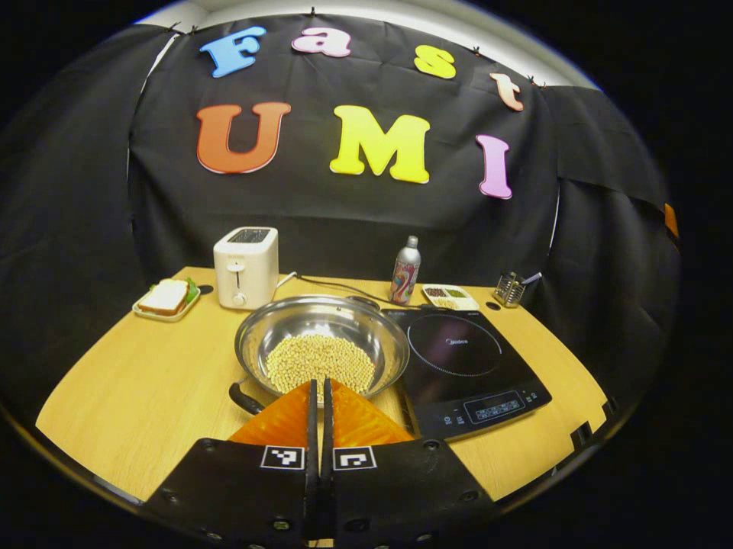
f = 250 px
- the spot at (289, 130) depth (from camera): 62.3 cm
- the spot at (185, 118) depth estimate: 47.6 cm
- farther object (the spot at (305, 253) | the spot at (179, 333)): The spot at (305, 253)
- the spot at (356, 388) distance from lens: 32.6 cm
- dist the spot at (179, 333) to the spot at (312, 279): 41.2 cm
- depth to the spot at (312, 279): 69.7 cm
